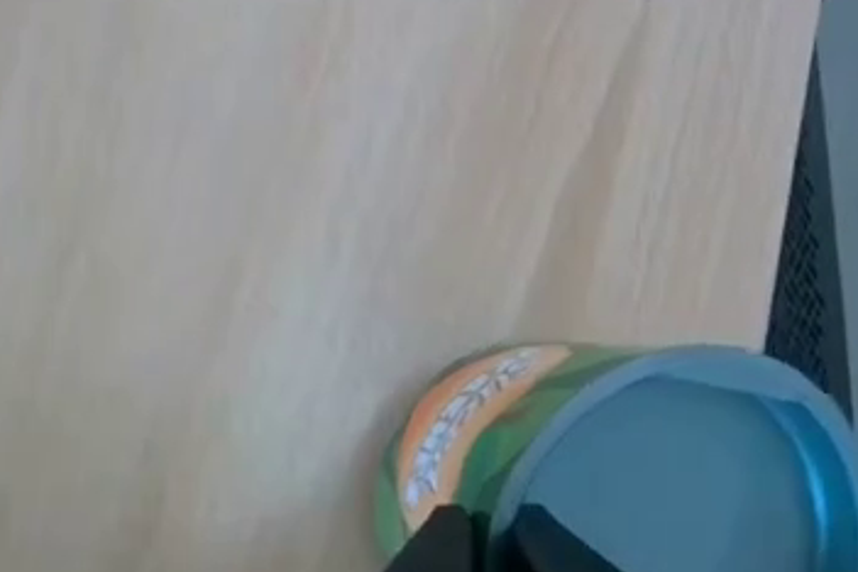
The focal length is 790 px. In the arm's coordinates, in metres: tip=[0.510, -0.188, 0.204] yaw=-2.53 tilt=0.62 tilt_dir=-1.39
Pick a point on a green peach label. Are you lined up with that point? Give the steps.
Green peach label: at (536, 421)
Going straight down, the gripper lands at: (378, 547)
Offset right in the image ≈ 0.007 m
Offset up in the image ≈ 0.016 m
Image right, in the arm's axes = (cos(yaw), sin(yaw)) = (cos(-2.53), sin(-2.53)) = (-0.819, -0.574)
Image up, in the arm's axes = (-sin(yaw), cos(yaw)) = (0.574, -0.819)
Move = offset right · image right + offset up · image up = 0.007 · (-0.819, -0.574) + 0.016 · (0.574, -0.819) = (0.003, -0.017) m
New position = tip + move = (0.510, -0.188) + (0.003, -0.017) = (0.513, -0.205) m
Distance to move = √(0.003² + (-0.017)²) = 0.017 m
Lined up (within 0.02 m)? 0.017 < 0.02, so yes
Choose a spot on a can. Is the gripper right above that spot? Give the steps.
Can: at (453, 441)
Going straight down, the gripper lands at: (378, 547)
Offset right in the image ≈ 0.003 m
Offset up in the image ≈ 0.016 m
Image right, in the arm's axes = (cos(yaw), sin(yaw)) = (cos(-2.53), sin(-2.53)) = (-0.819, -0.574)
Image up, in the arm's axes = (-sin(yaw), cos(yaw)) = (0.574, -0.819)
Move = offset right · image right + offset up · image up = 0.003 · (-0.819, -0.574) + 0.016 · (0.574, -0.819) = (0.007, -0.015) m
New position = tip + move = (0.510, -0.188) + (0.007, -0.015) = (0.517, -0.203) m
Distance to move = √(0.007² + (-0.015)²) = 0.017 m
Lined up (within 0.02 m)? 0.017 < 0.02, so yes
